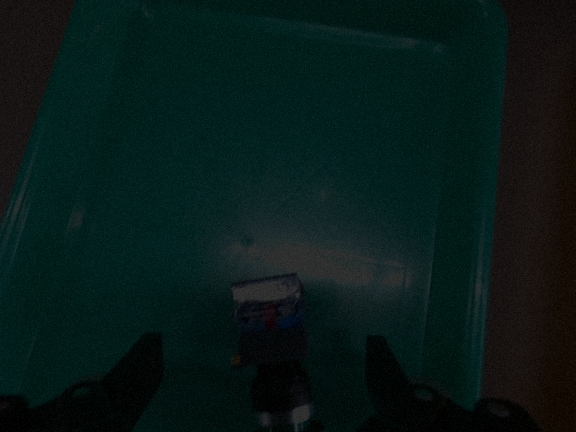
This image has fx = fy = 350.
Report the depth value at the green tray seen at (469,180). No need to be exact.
19cm from the camera.
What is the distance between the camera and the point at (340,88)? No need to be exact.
Roughly 22cm from the viewpoint.
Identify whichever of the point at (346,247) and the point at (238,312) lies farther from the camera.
The point at (346,247) is further.
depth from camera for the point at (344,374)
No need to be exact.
About 19cm.
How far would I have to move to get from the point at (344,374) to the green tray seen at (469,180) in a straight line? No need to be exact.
Around 12cm, point to point.
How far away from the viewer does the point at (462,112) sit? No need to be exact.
Roughly 20cm from the viewpoint.
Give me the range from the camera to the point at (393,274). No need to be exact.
It's about 20cm away.
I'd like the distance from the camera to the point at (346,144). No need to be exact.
It's roughly 21cm from the lens.
